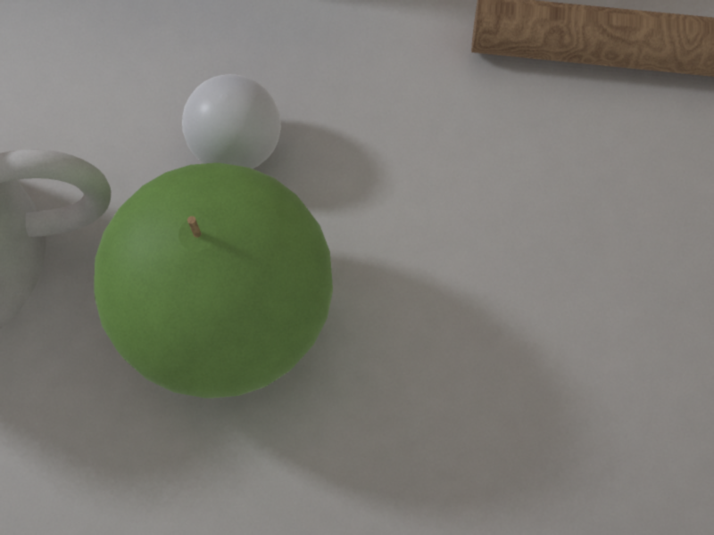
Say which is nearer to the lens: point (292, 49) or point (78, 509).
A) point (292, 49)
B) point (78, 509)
B
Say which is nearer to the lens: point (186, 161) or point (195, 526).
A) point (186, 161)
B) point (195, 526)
B
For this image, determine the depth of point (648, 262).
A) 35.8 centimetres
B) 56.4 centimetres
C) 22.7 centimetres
A
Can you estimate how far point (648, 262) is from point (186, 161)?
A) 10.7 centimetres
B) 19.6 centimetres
B
